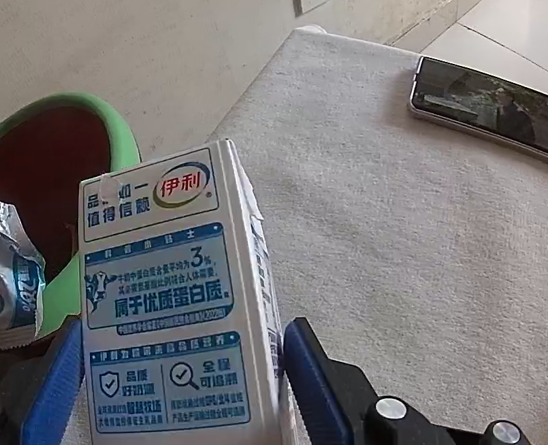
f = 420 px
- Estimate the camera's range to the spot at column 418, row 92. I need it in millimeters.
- 313 millimetres.
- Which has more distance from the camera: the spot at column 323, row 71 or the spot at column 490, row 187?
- The spot at column 323, row 71.
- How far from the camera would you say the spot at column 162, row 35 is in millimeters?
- 524 millimetres.
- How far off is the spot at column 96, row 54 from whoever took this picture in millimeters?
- 471 millimetres.
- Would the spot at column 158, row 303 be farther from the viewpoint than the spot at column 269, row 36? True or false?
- False.
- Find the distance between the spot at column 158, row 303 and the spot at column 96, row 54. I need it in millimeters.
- 478 millimetres.
